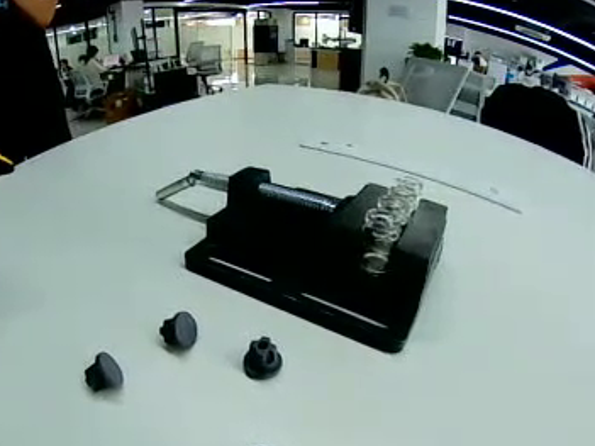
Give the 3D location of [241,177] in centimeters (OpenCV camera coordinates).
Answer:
(-4.0, -3.4, 25.8)

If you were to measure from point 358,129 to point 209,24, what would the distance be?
599.5 centimetres

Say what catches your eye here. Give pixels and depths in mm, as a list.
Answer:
- dark shirt (17, 55): 728 mm

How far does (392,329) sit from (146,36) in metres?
6.150

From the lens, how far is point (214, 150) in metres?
0.464

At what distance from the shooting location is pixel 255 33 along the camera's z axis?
5590 mm

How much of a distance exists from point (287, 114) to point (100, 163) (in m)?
0.363

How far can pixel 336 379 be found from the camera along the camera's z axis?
16.0 centimetres

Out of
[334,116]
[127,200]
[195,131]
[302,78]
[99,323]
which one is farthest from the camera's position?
[302,78]

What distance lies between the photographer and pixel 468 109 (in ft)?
8.440

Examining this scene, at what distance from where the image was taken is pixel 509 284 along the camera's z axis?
0.240 m

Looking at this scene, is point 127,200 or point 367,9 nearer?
point 127,200

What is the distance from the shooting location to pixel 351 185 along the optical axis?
0.370 m

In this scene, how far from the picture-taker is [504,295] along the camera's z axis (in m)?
0.226

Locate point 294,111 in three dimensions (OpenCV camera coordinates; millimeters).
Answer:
(-2, -229, 706)

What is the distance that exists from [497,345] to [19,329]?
30.0 centimetres

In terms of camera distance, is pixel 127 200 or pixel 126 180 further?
pixel 126 180

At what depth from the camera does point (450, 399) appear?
0.150 metres
